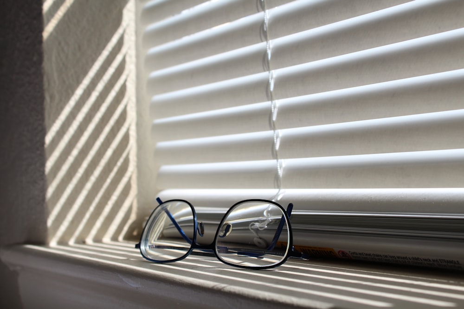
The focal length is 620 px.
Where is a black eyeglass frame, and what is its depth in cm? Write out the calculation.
Pixel: (215, 247)
Endpoints: (142, 233), (293, 238)
Size in pixels = √((293 - 142)² + (238 - 233)²) = 151 px
Actual size ≈ 11.5 cm
Depth = focal length · actual size / size in pixels = 620 · 11.5 / 151 = 47.2 cm
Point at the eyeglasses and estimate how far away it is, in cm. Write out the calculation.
Pixel: (231, 236)
Endpoints: (142, 233), (291, 236)
Size in pixels = √((291 - 142)² + (236 - 233)²) = 149 px
Actual size ≈ 11.7 cm
Depth = focal length · actual size / size in pixels = 620 · 11.7 / 149 = 48.7 cm
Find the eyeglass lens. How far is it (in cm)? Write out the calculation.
Pixel: (253, 235)
Endpoints: (215, 246), (287, 225)
Size in pixels = √((287 - 215)² + (246 - 225)²) = 75 px
Actual size ≈ 5.9 cm
Depth = focal length · actual size / size in pixels = 620 · 5.9 / 75 = 48.8 cm
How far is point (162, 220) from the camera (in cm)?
54.3
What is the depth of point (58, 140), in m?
0.575
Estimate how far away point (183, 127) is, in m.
0.590
